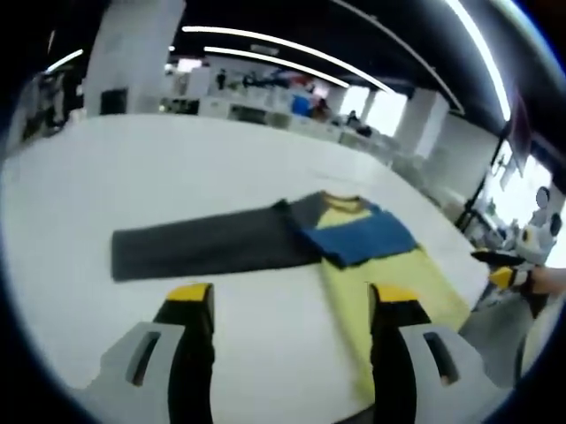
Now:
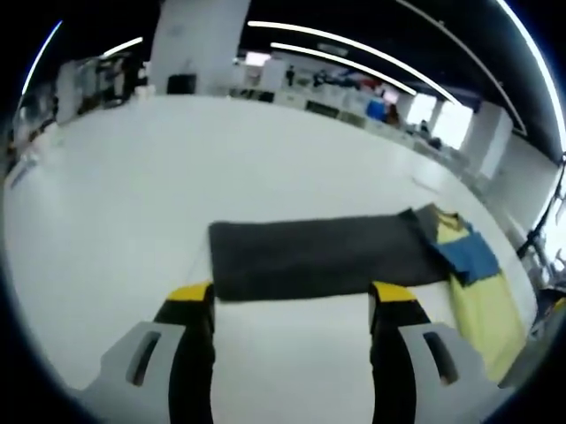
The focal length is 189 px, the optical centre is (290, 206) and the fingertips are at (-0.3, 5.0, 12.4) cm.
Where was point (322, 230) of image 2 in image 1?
[194, 228]
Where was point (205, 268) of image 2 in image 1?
[107, 269]
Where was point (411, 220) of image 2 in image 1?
[284, 210]
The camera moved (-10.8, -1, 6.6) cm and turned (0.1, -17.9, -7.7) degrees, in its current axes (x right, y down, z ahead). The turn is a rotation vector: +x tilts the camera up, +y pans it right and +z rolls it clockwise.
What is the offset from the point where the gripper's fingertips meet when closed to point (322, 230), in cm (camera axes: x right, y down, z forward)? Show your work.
Match in image 1: (194, 228)
Lens distortion: too large to triangulate
Estimated depth ≈ 22.2 cm
Right of the camera = (x − centre x) × depth ÷ focal length = (322 − 290) × 22.2 ÷ 189 = 3.8 cm
Down from the camera = (y − centre y) × depth ÷ focal length = (230 − 206) × 22.2 ÷ 189 = 2.8 cm
Offset = (right, down, depth) − fingertips = (3.8, 2.8, 22.2) − (-0.3, 5.0, 12.4) = (4.1, -2.2, 9.8) cm
If I closed now, would that point be between the fingertips? no
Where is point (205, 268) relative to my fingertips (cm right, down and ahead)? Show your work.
Match in image 1: (107, 269)
Lens distortion: too large to triangulate
Estimated depth ≈ 14.9 cm
Right of the camera ≈ -7.6 cm
Down from the camera ≈ 5.5 cm
Offset = (right, down, depth) − fingertips = (-7.6, 5.5, 14.9) − (-0.3, 5.0, 12.4) = (-7.3, 0.5, 2.5) cm
If I closed now, would that point be between the fingertips? no
